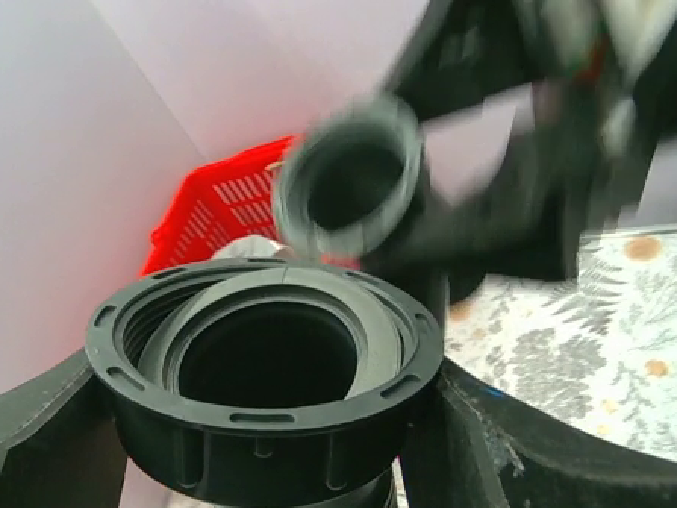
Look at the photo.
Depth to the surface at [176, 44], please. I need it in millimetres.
The camera is 820 millimetres from the surface at [176, 44].
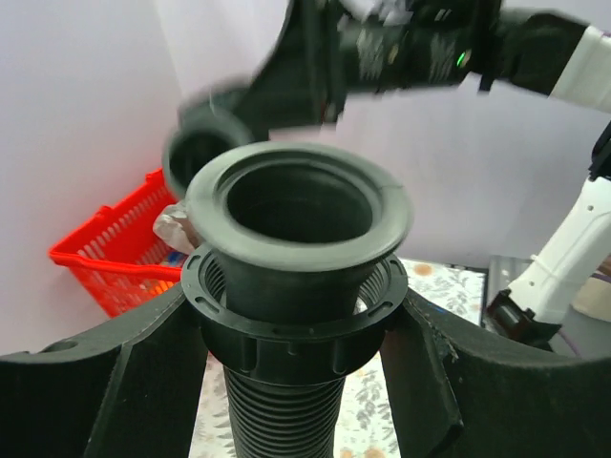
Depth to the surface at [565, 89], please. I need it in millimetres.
The camera is 309 millimetres from the surface at [565, 89].
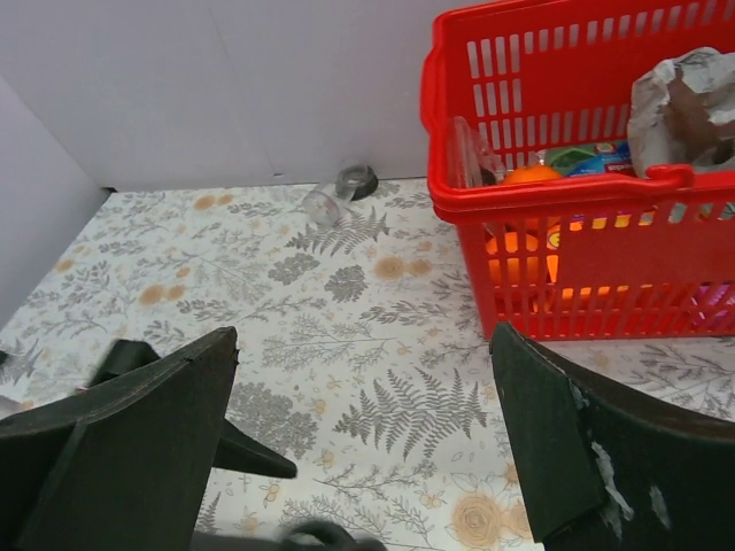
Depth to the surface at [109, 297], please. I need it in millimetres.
The camera is 685 millimetres from the surface at [109, 297].
